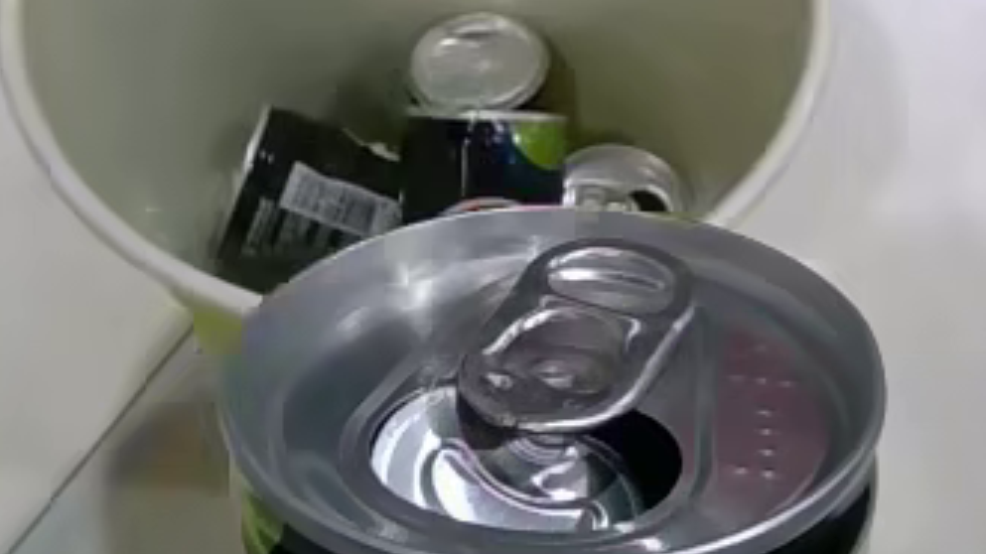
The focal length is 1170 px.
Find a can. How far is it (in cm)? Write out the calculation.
Position in the image: (439, 165)
Endpoints: (403, 166), (561, 166)
Size in pixels = 561 − 403 = 158 px
Real size ≈ 5.0 cm
Distance = focal length × real size ÷ size in pixels = 1170 × 5.0 ÷ 158 = 37.0 cm
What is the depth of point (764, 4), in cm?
33.0
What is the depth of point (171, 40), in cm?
36.6
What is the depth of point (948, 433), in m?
0.488
